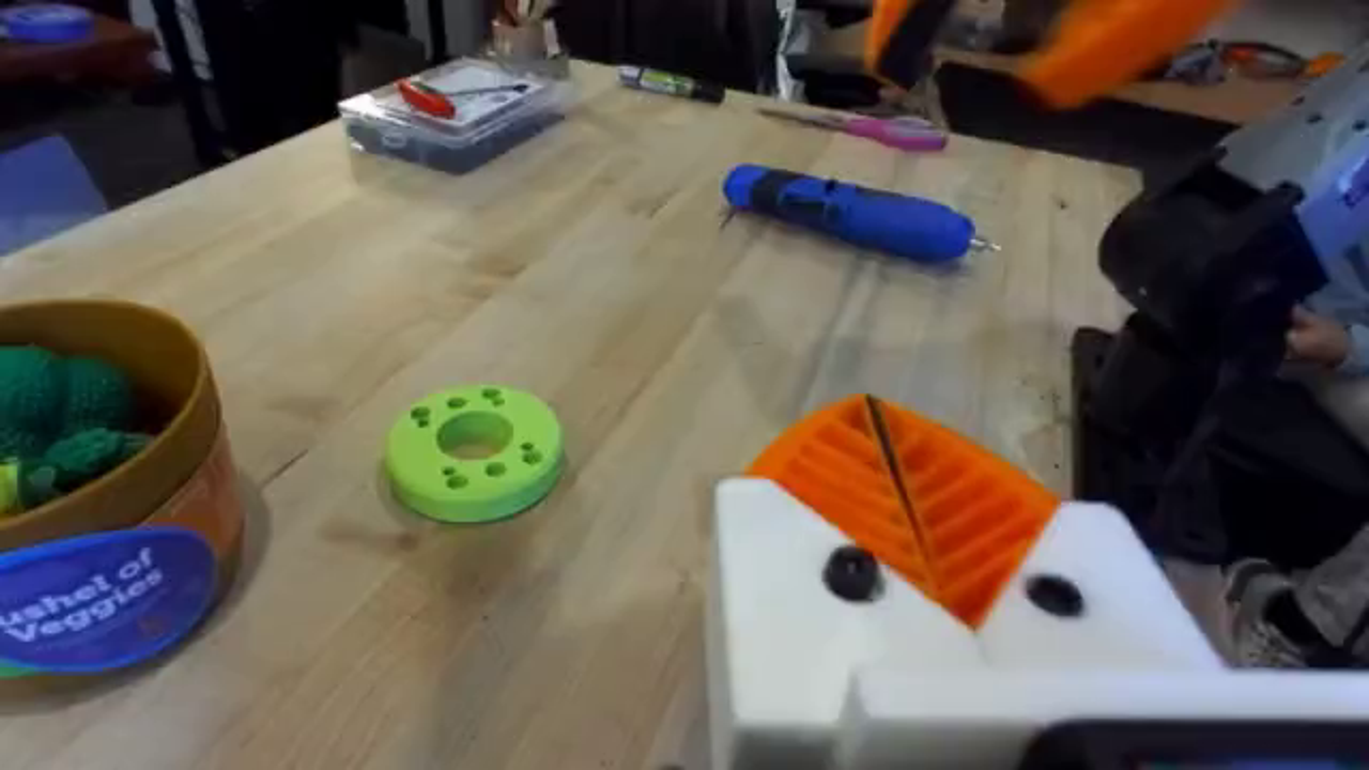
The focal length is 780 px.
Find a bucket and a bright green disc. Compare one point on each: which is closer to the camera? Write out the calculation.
Bucket: pixel (120, 555), depth ≈ 25.8 cm
Bright green disc: pixel (473, 448), depth ≈ 40.9 cm
Depths: 25.8 < 40.9
Closer to the camera: bucket
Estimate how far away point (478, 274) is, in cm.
56.0
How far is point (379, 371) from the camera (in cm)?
46.3
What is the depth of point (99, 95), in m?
3.170
